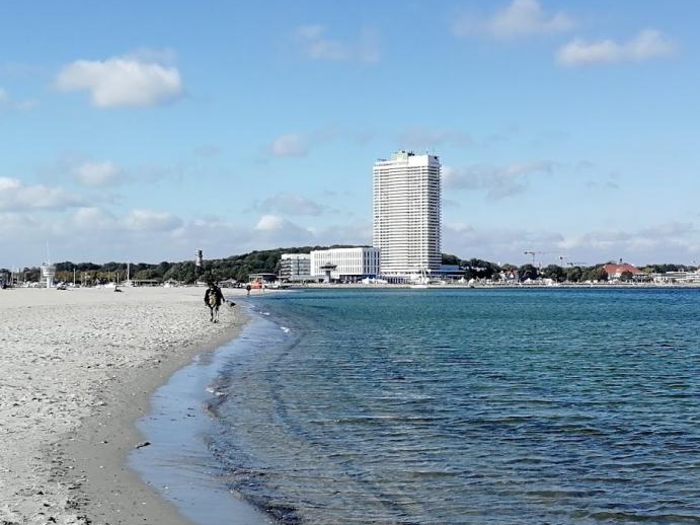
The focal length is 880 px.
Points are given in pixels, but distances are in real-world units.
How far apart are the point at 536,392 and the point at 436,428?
260 inches

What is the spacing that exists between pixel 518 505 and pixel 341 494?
2.50 metres

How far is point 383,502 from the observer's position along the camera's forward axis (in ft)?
39.6

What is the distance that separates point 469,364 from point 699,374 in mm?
8382

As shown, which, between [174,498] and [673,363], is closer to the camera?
[174,498]

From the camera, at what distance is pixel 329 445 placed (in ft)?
53.8

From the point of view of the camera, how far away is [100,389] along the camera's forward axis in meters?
22.8

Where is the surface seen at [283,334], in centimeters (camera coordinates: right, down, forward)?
(-373, 416, 5164)

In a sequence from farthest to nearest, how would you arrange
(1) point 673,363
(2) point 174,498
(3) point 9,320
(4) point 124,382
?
(3) point 9,320 > (1) point 673,363 > (4) point 124,382 > (2) point 174,498

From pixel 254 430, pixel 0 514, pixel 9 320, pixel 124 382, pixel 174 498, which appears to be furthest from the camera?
pixel 9 320

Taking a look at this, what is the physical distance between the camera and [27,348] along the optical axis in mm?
31255

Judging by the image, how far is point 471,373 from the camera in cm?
2912

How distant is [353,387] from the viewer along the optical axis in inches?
1005

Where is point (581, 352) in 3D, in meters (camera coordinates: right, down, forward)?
(10.34, 4.02, 38.42)

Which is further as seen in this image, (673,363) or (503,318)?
(503,318)

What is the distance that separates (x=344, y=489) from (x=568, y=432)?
20.5 feet

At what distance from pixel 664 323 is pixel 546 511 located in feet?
198

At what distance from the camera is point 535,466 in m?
14.1

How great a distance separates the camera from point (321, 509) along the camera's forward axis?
11709 mm

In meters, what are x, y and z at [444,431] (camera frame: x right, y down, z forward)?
(1.90, 3.38, 17.62)

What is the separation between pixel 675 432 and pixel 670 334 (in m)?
37.2

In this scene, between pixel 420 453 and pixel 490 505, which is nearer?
pixel 490 505

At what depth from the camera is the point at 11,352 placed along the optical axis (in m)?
29.4
